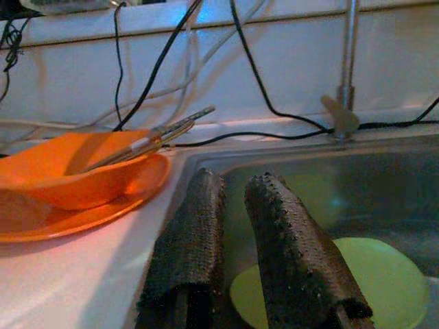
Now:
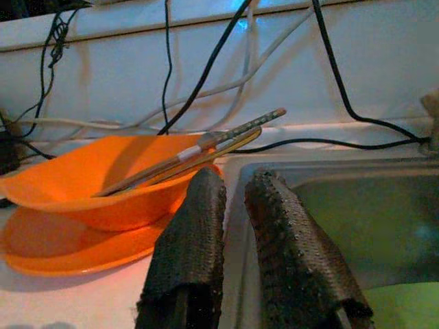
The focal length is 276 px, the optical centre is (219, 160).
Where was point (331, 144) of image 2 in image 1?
[263, 136]
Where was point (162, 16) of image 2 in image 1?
[112, 26]
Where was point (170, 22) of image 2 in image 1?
[120, 32]
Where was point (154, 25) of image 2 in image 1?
[106, 34]
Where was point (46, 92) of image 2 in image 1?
[2, 95]
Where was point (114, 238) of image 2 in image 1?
[77, 215]
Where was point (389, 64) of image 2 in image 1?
[302, 70]
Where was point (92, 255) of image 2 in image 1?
[58, 227]
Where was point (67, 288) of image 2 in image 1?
[38, 252]
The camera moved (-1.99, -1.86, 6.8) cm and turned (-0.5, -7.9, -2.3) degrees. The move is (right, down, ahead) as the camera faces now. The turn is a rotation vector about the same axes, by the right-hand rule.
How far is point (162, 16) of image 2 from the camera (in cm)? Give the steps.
In image 1: (112, 26)
Lens distortion: small
Without the rotation = (112, 26) rotated by (0.5, 7.9, 2.3) degrees = (159, 25)
Shift in y = 25 - 16 = 9 px, too small to triangulate
Depth ≈ 37.4 cm
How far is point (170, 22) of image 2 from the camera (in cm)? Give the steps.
In image 1: (120, 32)
Lens distortion: small
Without the rotation = (120, 32) rotated by (0.5, 7.9, 2.3) degrees = (166, 31)
Shift in y = 31 - 22 = 9 px, too small to triangulate
Depth ≈ 37.7 cm
